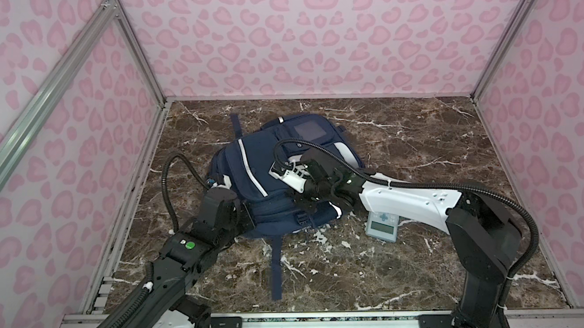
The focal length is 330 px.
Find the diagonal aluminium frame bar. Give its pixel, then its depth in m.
(36, 105), 0.674 m
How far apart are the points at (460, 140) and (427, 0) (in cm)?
46.5
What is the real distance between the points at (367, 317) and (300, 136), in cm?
50.4
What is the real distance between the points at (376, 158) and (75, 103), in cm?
85.3
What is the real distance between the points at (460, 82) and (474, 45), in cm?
16.3
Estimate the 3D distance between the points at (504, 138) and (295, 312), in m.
0.882
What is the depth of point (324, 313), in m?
0.784
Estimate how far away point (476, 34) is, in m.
1.072
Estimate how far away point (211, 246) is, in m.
0.597
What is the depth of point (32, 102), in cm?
68.1
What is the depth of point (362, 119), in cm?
116.4
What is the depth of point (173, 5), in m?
0.992
